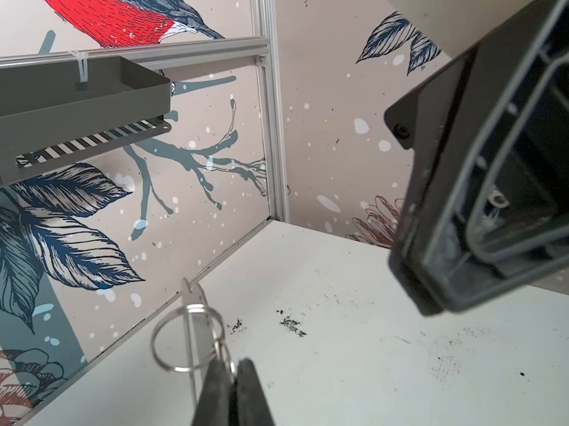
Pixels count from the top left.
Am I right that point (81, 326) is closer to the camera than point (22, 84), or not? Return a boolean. false
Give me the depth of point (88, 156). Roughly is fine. Along the camera's viewing axis, point (88, 156) is 30 centimetres out.
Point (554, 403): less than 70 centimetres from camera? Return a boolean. true
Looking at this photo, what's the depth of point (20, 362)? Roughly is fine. From where the picture was taken, point (20, 362) is about 40 centimetres away.
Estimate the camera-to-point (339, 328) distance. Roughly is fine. The camera is separated from point (339, 328) by 53 centimetres.
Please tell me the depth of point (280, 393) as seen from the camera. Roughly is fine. From the viewpoint of this photo, point (280, 393) is 43 centimetres away.
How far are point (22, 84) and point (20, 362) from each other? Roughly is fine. The segment joining point (22, 84) and point (20, 362) has a length of 36 centimetres.
